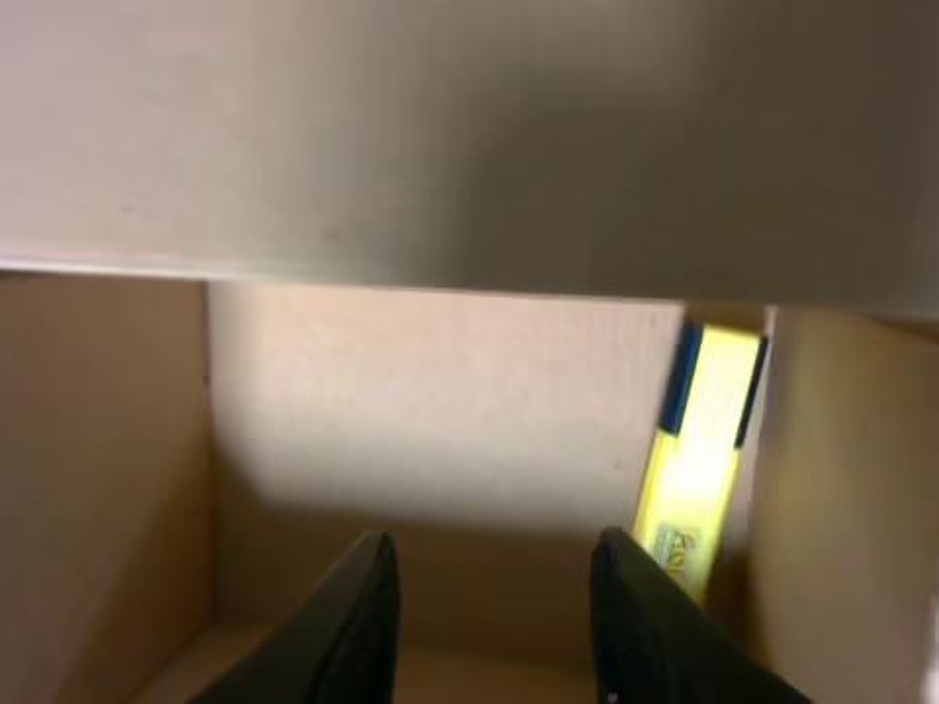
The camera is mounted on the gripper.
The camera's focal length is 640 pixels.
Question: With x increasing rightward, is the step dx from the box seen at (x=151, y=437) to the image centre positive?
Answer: yes

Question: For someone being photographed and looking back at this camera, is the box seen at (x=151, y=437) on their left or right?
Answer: right

